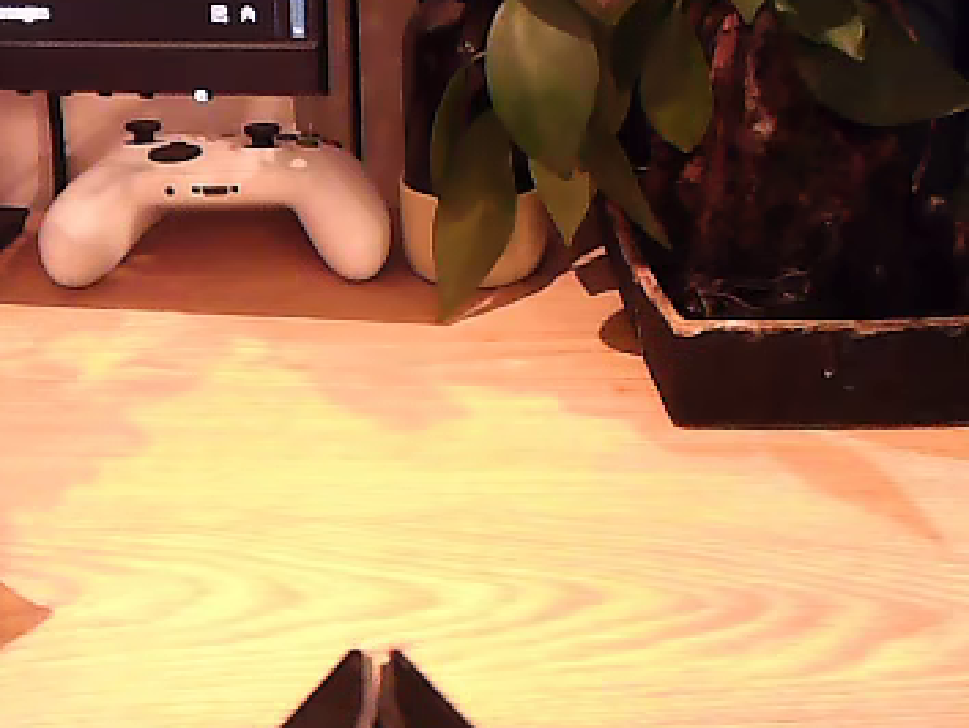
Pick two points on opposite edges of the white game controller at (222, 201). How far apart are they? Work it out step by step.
Physical span: about 14.7 cm
Opposite edges: (52, 205), (378, 198)
Span in the image = sqrt((378 - 52)^2 + (205 - 198)^2) = 326 px
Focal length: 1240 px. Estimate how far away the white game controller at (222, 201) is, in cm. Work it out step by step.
Distance = focal length * physical span / span in the image = 1240 * 14.7 / 326 = 55.9 cm
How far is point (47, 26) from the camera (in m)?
0.437
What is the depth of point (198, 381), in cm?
48.4
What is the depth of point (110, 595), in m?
0.370
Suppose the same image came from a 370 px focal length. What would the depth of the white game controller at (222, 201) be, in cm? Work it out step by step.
Distance = focal length * physical span / span in the image = 370 * 14.7 / 326 = 16.7 cm
